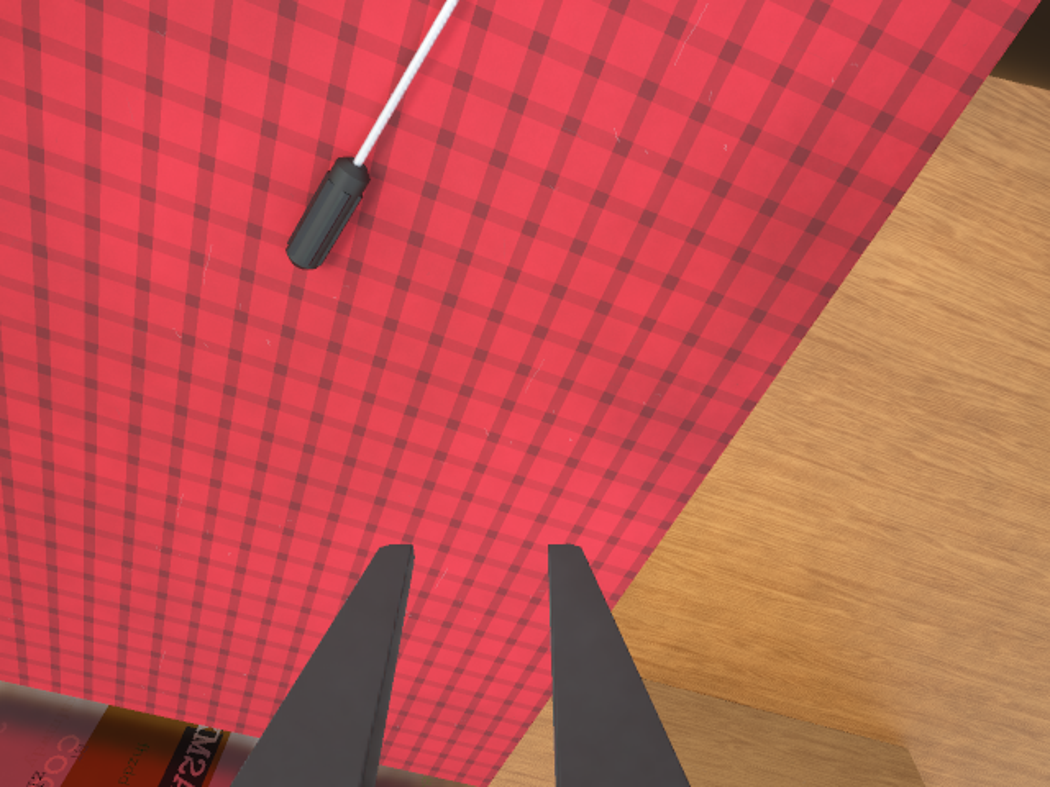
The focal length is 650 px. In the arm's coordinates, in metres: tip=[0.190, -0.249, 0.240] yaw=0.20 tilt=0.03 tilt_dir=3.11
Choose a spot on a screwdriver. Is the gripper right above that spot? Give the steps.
Screwdriver: at (350, 174)
Spot straight below the gripper: (516, 243)
Gap right in the picture: about -0.064 m
Gap up in the picture: about 0.033 m
Picture right, in the arm's axes = (cos(yaw), sin(yaw)) = (cos(0.20), sin(0.20)) = (0.980, 0.199)
Picture up, in the arm's axes = (-sin(yaw), cos(yaw)) = (-0.199, 0.980)
Move = gap right * picture right + gap up * picture up = -0.064 * (0.980, 0.199) + 0.033 * (-0.199, 0.980) = (-0.069, 0.020) m
Target = tip + move = (0.190, -0.249) + (-0.069, 0.020) = (0.121, -0.229) m
Distance to move = sqrt((-0.069)^2 + 0.020^2) = 0.072 m
Lined up (within 0.02 m)? 0.072 >= 0.02, so no
